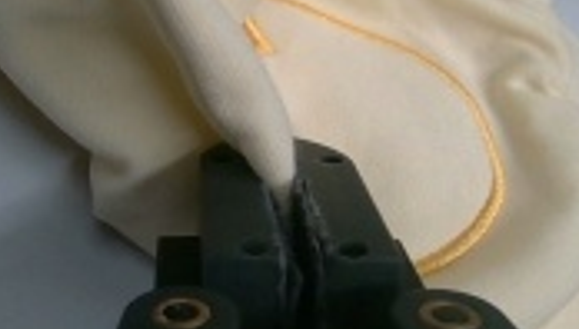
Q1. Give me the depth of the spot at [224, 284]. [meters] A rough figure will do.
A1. 0.08 m

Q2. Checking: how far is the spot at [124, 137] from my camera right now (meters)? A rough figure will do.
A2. 0.09 m

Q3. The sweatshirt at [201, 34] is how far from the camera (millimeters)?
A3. 89 mm

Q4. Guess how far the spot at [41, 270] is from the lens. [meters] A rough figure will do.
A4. 0.11 m

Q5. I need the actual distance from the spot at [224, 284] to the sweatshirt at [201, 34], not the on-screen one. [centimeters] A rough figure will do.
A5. 3 cm

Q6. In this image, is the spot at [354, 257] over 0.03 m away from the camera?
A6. yes

